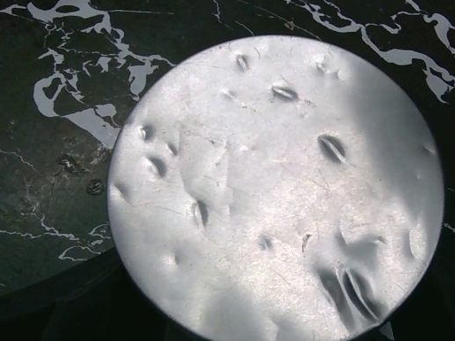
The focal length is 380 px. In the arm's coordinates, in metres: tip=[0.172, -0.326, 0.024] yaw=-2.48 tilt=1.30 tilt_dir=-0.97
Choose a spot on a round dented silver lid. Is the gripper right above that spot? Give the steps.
Round dented silver lid: at (276, 193)
Where the gripper would land: (275, 234)
Offset right in the image ≈ -0.014 m
Offset up in the image ≈ -0.010 m (measured parallel to the ground, though from here the point appears above the landing spot)
Image right, in the arm's axes = (cos(yaw), sin(yaw)) = (cos(-2.48), sin(-2.48)) = (-0.789, -0.614)
Image up, in the arm's axes = (-sin(yaw), cos(yaw)) = (0.614, -0.789)
Move = offset right * image right + offset up * image up = -0.014 * (-0.789, -0.614) + (-0.010) * (0.614, -0.789) = (0.005, 0.016) m
Goal = tip + move = (0.172, -0.326) + (0.005, 0.016) = (0.177, -0.310) m
Distance to move = sqrt(0.005^2 + 0.016^2) = 0.017 m
Lined up (within 0.02 m)? 0.017 < 0.02, so yes
